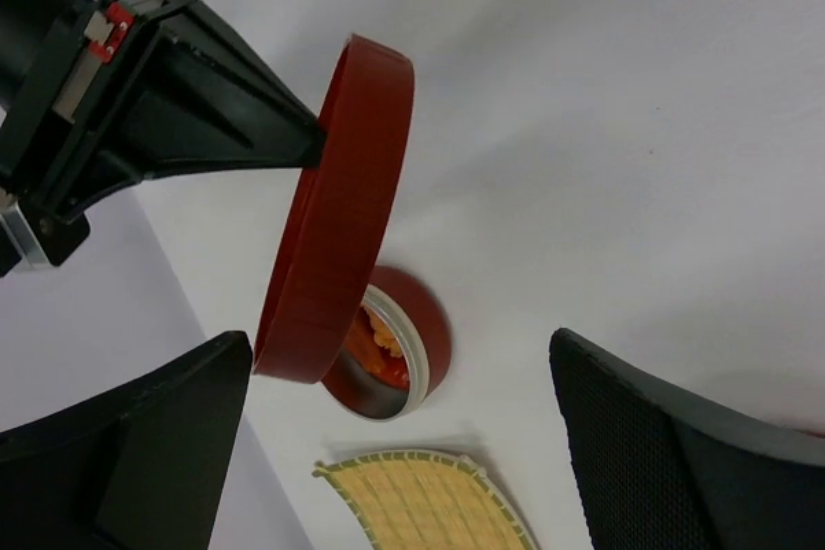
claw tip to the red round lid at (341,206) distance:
4 cm
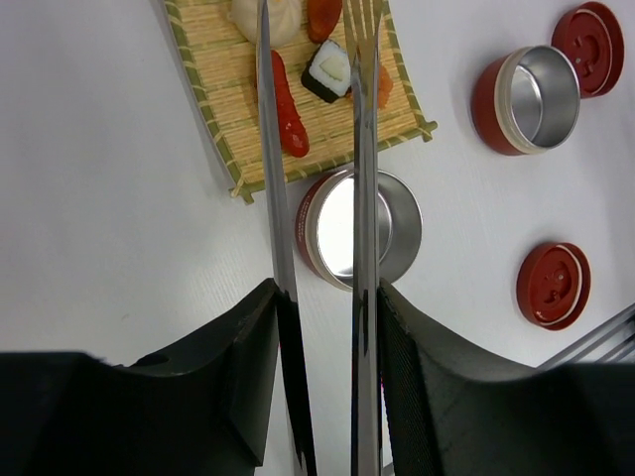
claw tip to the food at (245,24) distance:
28 cm
